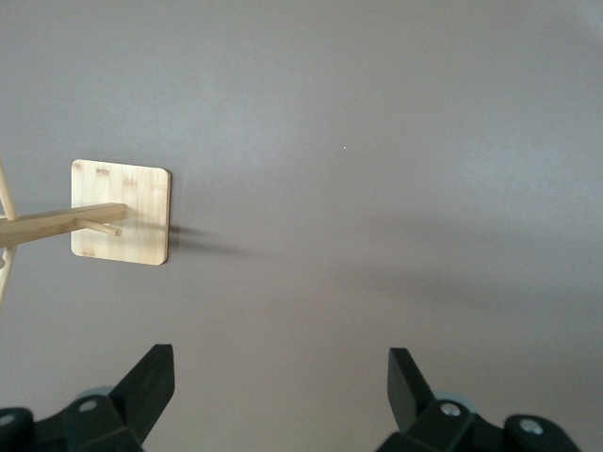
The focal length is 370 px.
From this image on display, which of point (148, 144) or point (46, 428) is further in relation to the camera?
point (148, 144)

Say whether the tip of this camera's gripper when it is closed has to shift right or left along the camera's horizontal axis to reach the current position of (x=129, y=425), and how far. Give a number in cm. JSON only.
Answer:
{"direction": "left", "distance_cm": 4.6}

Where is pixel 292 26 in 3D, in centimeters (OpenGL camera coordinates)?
(-1.8, 30.7, -54.7)

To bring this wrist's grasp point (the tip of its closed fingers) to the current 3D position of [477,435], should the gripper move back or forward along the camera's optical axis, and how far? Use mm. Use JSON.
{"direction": "back", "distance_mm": 64}

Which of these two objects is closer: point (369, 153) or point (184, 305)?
point (369, 153)

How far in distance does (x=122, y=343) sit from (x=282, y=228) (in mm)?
354

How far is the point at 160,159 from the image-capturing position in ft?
1.93

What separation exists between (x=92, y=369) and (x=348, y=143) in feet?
1.96

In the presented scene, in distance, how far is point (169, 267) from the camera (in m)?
0.62

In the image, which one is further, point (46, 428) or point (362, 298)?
point (362, 298)

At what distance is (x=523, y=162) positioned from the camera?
1.852ft

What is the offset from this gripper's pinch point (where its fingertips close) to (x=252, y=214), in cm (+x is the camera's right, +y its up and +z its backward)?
(-7.3, 8.8, -43.1)

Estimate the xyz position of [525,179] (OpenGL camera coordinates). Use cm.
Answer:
(34.6, 8.0, -56.8)

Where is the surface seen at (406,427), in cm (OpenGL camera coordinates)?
(3.5, -6.8, -12.5)

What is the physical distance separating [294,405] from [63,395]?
1.389ft

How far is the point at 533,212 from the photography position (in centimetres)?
57.6

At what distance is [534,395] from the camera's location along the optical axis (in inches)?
24.56

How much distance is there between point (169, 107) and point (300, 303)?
1.249ft

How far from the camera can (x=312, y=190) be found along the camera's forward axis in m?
0.58

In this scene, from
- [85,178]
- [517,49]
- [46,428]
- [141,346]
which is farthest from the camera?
[141,346]

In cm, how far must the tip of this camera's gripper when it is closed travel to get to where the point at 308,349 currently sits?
48.6

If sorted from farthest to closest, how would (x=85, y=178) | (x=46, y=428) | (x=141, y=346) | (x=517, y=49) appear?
(x=141, y=346), (x=85, y=178), (x=517, y=49), (x=46, y=428)

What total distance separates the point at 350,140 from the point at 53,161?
19.17 inches

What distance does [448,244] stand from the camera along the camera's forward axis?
0.59m

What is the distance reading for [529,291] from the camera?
0.60 metres

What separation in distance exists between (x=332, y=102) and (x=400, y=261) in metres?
0.28

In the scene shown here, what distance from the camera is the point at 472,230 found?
1.917 ft
